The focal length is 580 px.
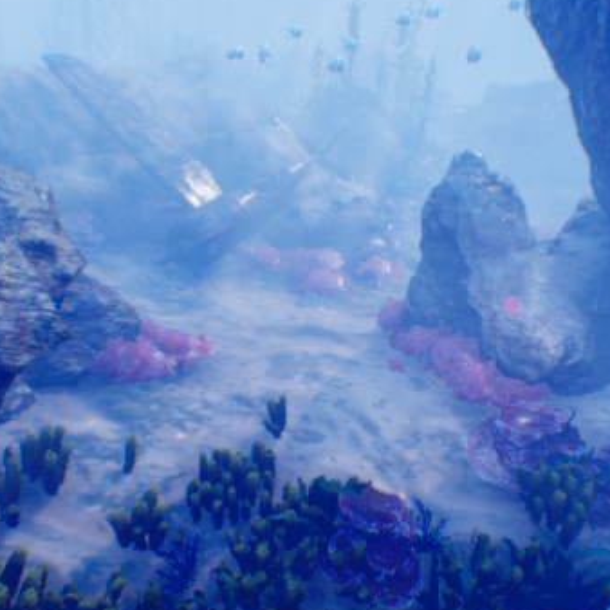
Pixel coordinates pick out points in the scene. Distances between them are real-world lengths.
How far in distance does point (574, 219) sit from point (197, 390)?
8418 mm

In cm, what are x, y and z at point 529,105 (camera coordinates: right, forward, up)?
(1308, 3241, 1146)

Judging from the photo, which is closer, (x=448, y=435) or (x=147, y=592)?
(x=147, y=592)

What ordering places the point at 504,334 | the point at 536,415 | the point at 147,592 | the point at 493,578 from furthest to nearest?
1. the point at 504,334
2. the point at 536,415
3. the point at 493,578
4. the point at 147,592

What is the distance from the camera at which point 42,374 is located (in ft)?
30.2

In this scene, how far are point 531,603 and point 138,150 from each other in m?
15.3

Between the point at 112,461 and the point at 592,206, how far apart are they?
1081 centimetres

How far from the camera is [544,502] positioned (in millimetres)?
7459

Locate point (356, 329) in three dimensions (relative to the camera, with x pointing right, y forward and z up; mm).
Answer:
(1201, 12771, -565)

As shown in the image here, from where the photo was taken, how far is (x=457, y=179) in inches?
441

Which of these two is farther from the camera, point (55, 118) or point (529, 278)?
point (55, 118)

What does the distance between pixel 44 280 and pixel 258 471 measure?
3.59 metres

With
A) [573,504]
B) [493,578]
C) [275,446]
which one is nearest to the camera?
[493,578]

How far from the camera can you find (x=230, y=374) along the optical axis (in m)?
10.3

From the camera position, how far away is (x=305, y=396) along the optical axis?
384 inches

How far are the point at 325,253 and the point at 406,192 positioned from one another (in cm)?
940

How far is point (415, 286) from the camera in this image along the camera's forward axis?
12.3m

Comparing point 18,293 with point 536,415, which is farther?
point 536,415

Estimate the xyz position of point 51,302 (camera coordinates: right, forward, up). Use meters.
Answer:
(-2.90, 7.09, 0.01)

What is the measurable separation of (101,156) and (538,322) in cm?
1494

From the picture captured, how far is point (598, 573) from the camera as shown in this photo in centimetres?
616

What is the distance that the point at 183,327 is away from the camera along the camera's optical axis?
12475 mm

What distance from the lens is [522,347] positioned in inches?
381
